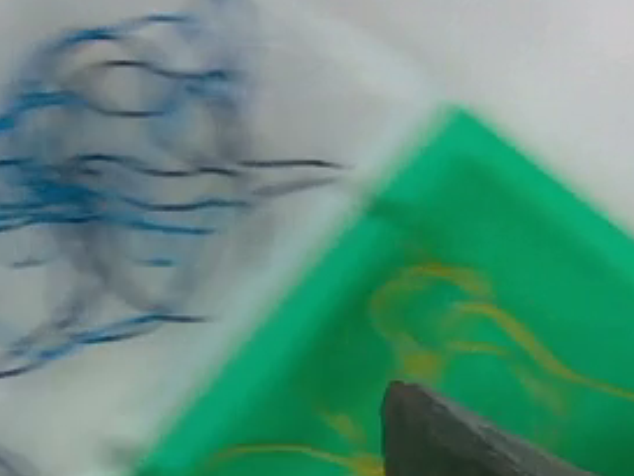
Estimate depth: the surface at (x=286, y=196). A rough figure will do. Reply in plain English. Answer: From the lens, the surface at (x=286, y=196) is about 327 mm away.
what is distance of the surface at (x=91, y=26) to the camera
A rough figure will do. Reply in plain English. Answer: The camera depth at the surface at (x=91, y=26) is 314 mm.
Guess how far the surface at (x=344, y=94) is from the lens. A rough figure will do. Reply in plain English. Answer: The surface at (x=344, y=94) lies at roughly 350 mm from the camera.
